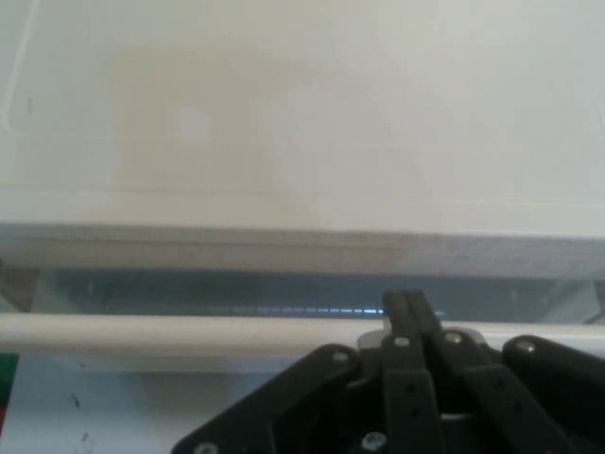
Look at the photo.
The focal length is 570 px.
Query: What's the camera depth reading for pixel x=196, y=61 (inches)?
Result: 13.7
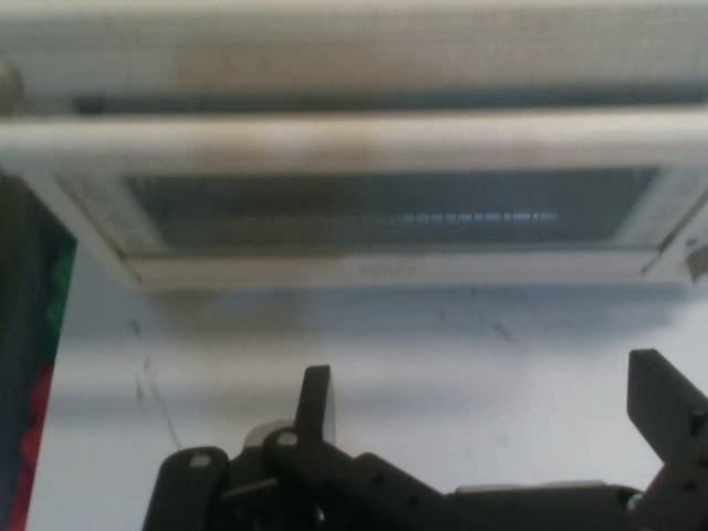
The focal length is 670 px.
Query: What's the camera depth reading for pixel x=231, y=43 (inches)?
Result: 12.1
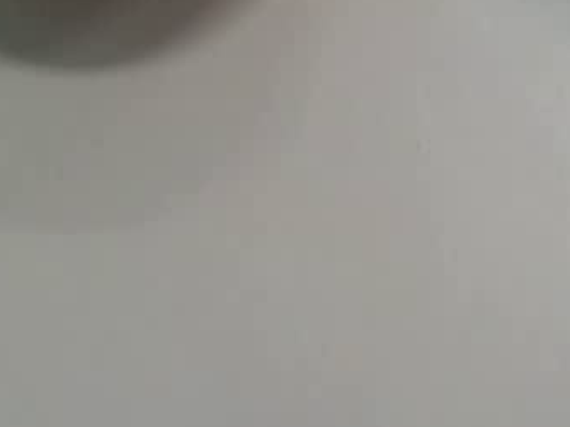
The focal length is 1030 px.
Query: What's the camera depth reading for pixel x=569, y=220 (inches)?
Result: 10.8
